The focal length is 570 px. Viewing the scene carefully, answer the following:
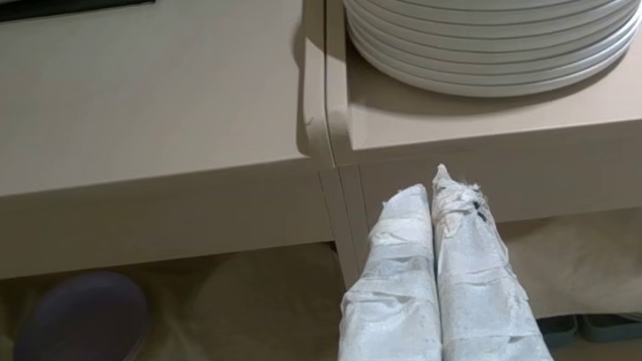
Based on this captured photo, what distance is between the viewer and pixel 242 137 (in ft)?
1.396

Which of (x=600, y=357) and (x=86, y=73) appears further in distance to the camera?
(x=600, y=357)

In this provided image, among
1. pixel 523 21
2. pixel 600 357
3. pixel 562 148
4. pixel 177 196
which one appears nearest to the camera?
pixel 523 21

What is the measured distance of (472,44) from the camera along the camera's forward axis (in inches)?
14.83

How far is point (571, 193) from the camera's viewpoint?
1.397 ft

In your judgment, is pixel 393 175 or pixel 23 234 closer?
pixel 393 175

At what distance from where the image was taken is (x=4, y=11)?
649mm

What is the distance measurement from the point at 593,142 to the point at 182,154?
0.296 m

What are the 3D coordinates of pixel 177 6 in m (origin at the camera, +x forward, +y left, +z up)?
(0.598, 0.140, 0.172)

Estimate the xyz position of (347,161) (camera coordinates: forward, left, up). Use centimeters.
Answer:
(40.2, -2.0, 1.2)

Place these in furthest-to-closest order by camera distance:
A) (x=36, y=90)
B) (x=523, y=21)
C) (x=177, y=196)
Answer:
(x=36, y=90)
(x=177, y=196)
(x=523, y=21)

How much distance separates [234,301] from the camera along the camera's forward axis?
32.68 inches

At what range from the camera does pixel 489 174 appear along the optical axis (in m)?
0.406

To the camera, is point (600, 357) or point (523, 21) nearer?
point (523, 21)

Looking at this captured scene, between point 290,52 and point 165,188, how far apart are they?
0.543 ft

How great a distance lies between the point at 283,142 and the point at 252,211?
63 mm

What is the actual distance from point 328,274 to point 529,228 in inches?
12.55

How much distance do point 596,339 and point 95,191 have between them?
0.670 meters

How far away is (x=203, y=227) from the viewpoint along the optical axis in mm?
453

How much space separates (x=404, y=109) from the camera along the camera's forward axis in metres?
0.420

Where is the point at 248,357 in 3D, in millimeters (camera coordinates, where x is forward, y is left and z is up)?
(764, 98, -242)

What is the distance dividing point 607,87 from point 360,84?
18.5cm

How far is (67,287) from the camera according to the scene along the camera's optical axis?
2.909ft
